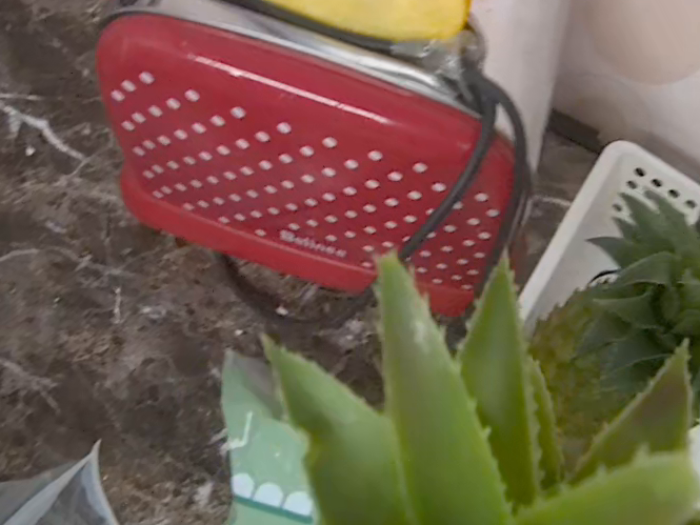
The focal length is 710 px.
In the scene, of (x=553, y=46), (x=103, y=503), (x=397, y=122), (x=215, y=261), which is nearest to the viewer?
(x=397, y=122)

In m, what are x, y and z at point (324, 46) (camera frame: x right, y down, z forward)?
(-0.008, -0.100, 0.366)

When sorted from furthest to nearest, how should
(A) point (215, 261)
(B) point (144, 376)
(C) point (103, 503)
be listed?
(A) point (215, 261)
(B) point (144, 376)
(C) point (103, 503)

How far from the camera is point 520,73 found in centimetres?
37.4

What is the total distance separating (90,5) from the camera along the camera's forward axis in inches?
24.65

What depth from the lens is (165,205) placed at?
510mm

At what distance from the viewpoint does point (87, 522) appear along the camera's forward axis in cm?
46.2

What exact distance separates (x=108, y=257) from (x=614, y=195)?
1.202 ft

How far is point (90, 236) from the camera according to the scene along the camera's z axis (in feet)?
1.776

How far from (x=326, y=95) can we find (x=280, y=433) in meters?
0.165

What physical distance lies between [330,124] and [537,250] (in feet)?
0.779

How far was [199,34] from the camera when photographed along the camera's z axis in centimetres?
37.5

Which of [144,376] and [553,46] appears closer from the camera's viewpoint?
[553,46]

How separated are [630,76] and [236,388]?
1.282ft

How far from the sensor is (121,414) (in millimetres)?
490

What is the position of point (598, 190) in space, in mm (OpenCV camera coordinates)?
(175, -47, 471)

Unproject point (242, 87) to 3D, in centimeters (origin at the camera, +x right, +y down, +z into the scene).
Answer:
(-4.8, -8.0, 37.4)

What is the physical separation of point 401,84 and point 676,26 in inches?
10.95

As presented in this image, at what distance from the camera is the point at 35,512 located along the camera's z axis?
1.509ft

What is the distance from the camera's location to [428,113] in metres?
0.360

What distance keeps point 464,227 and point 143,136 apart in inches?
7.44

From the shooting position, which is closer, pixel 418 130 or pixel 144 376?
pixel 418 130

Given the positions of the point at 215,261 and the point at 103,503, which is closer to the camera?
the point at 103,503
